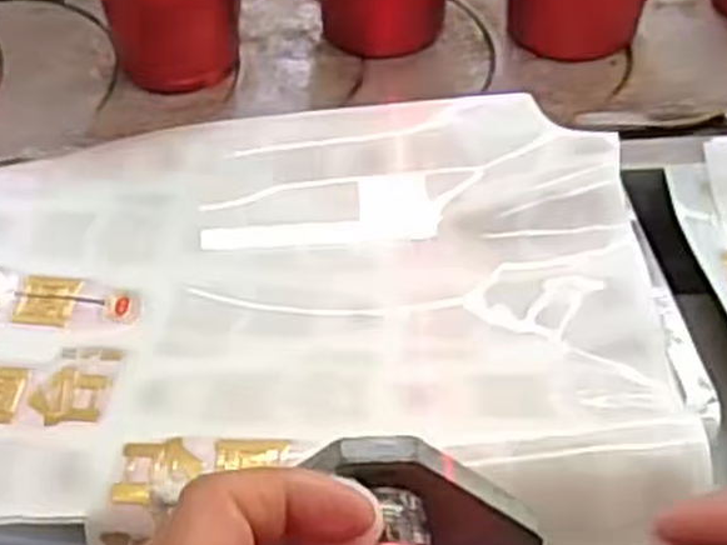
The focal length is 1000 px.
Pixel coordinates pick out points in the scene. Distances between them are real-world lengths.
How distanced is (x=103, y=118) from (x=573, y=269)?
0.293 metres

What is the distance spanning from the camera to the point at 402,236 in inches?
17.94

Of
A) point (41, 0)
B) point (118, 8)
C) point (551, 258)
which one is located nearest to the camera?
point (551, 258)

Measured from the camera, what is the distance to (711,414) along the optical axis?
367mm

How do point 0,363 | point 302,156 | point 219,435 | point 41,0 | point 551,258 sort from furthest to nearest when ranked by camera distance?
point 41,0 → point 302,156 → point 551,258 → point 0,363 → point 219,435

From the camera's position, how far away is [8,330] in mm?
408

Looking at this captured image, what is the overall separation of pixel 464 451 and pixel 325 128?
0.213 metres

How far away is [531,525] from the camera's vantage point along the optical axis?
311 mm

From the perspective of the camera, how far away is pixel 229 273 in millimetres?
439

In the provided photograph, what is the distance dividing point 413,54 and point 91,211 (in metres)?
0.242

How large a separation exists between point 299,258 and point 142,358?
0.088 metres

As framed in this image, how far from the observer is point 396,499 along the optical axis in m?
0.288

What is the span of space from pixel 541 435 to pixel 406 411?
0.154 feet

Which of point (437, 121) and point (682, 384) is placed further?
point (437, 121)

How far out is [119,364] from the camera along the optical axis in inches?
15.69

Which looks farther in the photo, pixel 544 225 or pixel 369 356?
pixel 544 225

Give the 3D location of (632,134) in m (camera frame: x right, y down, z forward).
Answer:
(0.139, -0.073, 0.552)

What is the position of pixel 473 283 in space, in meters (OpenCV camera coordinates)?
(0.045, 0.004, 0.435)

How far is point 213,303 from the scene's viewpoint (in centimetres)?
42.6

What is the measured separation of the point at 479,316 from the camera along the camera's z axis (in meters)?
0.420

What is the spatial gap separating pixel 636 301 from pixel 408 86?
0.234 metres

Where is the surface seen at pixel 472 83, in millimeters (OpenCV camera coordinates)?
(62, -111, 599)
